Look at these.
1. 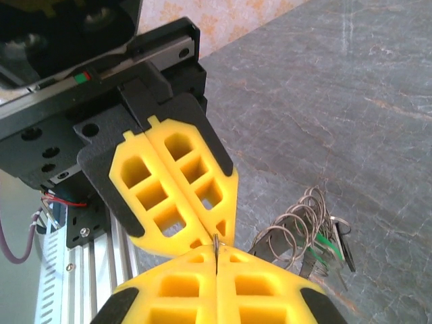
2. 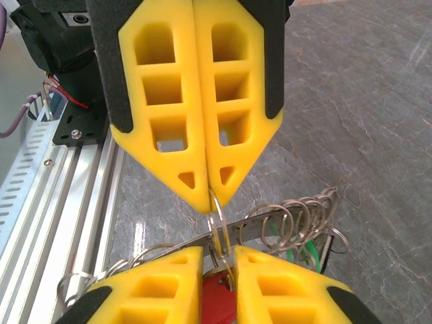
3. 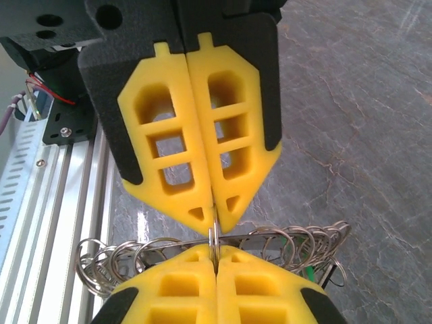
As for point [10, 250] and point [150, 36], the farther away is point [10, 250].
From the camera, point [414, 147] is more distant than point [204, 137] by 20.7 cm.
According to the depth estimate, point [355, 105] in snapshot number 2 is 36.2 cm from the camera.
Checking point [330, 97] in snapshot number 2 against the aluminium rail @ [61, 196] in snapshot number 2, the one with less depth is the aluminium rail @ [61, 196] in snapshot number 2.
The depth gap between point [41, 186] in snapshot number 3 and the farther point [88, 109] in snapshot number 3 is 5.1 cm.
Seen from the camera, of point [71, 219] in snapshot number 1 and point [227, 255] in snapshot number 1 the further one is point [71, 219] in snapshot number 1.
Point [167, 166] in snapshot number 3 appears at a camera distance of 8.1 cm.
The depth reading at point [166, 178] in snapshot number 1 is 10.5 cm.
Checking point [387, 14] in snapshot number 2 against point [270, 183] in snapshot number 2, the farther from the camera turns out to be point [387, 14] in snapshot number 2.
